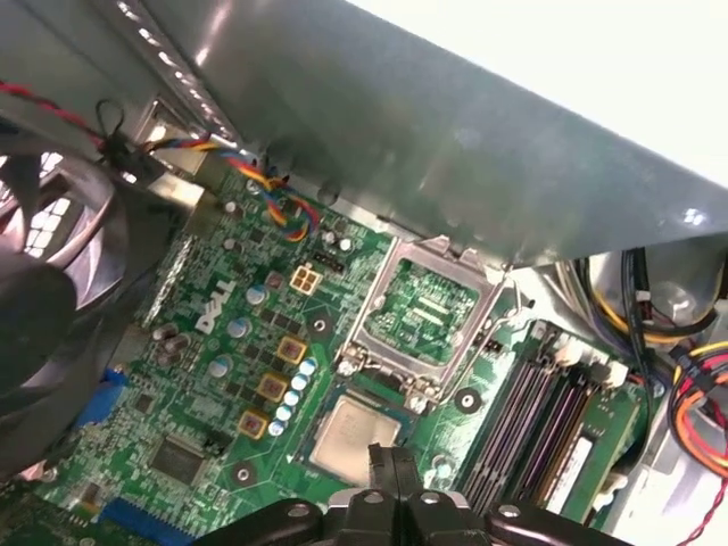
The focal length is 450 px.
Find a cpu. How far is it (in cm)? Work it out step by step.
Location: (354, 437)
Edge pixels: (334, 474), (371, 408)
Apparent size = √((371 - 334)² + (474 - 408)²) = 76 px
Real size ≈ 3.3 cm
Distance from the camera = focal length · real size / apparent size = 450 · 3.3 / 76 = 19.5 cm
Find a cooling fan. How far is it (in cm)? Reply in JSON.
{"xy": [46, 286], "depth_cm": 10.9}
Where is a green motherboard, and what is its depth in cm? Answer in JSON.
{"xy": [217, 377], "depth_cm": 20.3}
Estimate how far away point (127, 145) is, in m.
0.113
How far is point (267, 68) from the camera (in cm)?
10.7
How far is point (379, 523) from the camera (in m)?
0.095
